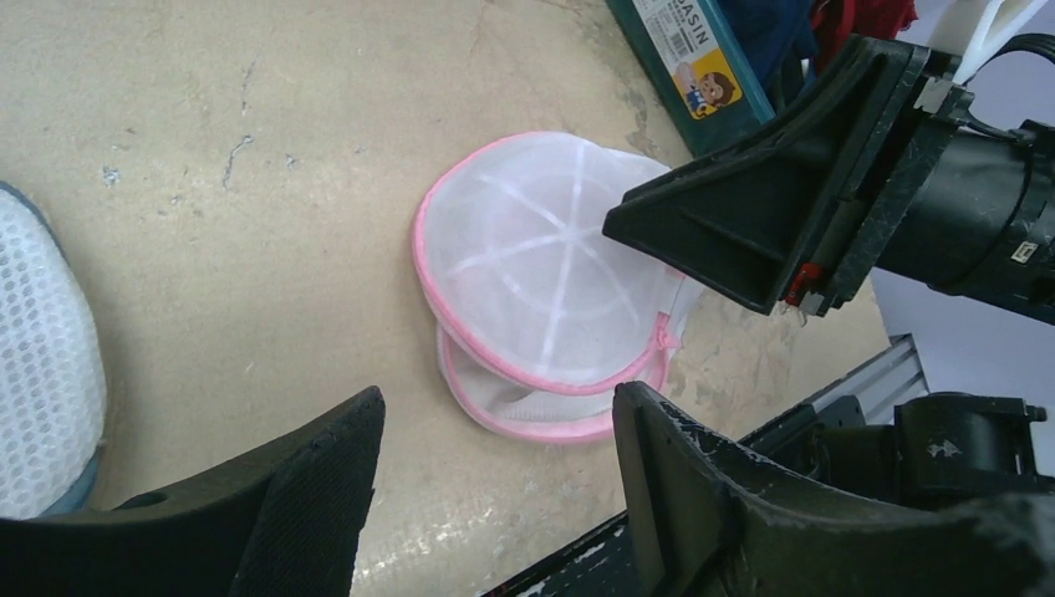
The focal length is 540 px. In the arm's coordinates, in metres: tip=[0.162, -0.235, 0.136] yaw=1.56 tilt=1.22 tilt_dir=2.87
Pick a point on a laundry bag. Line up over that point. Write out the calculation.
Laundry bag: at (559, 305)
Where the gripper would land: (357, 425)
Gap right in the image ≈ 0.080 m
Gap up in the image ≈ 0.060 m
Image right, in the arm's axes = (cos(yaw), sin(yaw)) = (cos(1.56), sin(1.56)) = (0.011, 1.000)
Image up, in the arm's axes = (-sin(yaw), cos(yaw)) = (-1.000, 0.011)
Move = gap right * image right + gap up * image up = 0.080 * (0.011, 1.000) + 0.060 * (-1.000, 0.011) = (-0.059, 0.081) m
New position = tip + move = (0.162, -0.235) + (-0.059, 0.081) = (0.103, -0.154) m
Distance to move = sqrt((-0.059)^2 + 0.081^2) = 0.100 m
Lined up before moving (within 0.02 m)? 0.100 >= 0.02, so no
